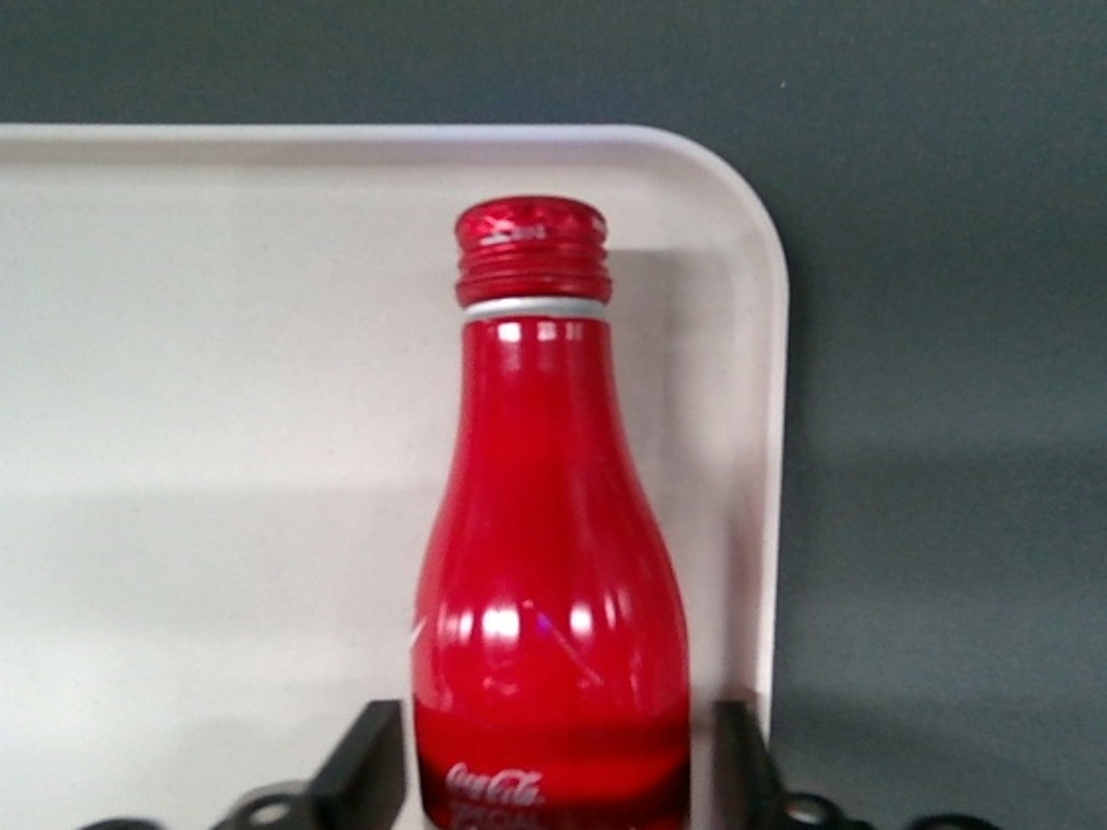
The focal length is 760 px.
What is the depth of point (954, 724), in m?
0.169
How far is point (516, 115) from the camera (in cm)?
16.8
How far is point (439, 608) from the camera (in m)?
0.132
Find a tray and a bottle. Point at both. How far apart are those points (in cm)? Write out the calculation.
Tray: at (195, 394), depth ≈ 17.4 cm
Bottle: at (549, 571), depth ≈ 12.7 cm
Offset in the image plane ≈ 9.1 cm
Depth offset = 17.4 - 12.7 = 4.7 cm
Straight-line distance = sqrt(offset in the image plane^2 + depth offset^2) = sqrt(9.1^2 + 4.7^2) = 10.2 cm
